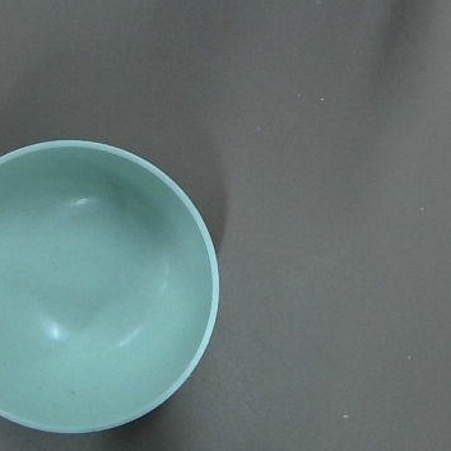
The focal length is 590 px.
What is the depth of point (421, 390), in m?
0.329
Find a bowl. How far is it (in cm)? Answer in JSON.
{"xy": [71, 263], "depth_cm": 31.5}
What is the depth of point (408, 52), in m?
0.321
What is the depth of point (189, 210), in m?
0.268
